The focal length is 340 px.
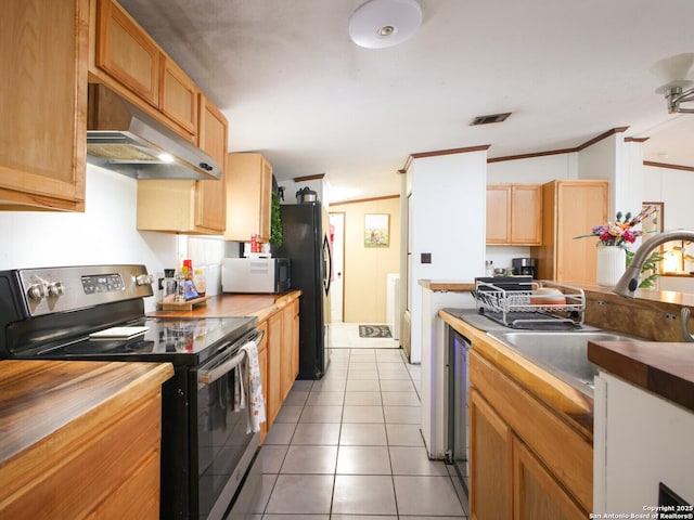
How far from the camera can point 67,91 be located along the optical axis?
0.97 m

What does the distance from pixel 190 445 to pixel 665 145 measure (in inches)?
223

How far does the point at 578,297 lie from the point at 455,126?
226cm

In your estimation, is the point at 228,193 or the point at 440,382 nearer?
the point at 440,382

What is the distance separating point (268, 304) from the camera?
7.29 ft

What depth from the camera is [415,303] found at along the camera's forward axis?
3822 mm

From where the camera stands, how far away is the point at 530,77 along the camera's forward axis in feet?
7.73

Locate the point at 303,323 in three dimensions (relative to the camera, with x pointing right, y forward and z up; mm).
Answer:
(-421, 3256, -608)

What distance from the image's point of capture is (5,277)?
38.7 inches

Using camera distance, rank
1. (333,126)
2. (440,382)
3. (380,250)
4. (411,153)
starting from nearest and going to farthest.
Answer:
1. (440,382)
2. (333,126)
3. (411,153)
4. (380,250)

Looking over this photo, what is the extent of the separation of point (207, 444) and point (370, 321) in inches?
206

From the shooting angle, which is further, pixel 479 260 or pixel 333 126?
pixel 479 260

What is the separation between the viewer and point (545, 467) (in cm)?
76

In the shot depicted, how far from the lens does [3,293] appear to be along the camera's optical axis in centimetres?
98

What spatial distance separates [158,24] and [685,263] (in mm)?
6371

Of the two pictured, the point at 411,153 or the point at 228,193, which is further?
the point at 411,153

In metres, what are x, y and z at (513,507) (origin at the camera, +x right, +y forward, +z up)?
(0.45, 0.93, -0.68)

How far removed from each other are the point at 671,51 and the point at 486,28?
1.40m

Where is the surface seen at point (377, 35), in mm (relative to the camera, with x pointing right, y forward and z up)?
(153, 1682, 1114)

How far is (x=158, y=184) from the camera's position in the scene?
179cm

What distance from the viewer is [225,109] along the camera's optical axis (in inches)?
94.0

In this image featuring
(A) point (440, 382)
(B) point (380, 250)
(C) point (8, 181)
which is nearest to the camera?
(C) point (8, 181)

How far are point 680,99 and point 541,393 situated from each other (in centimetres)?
130
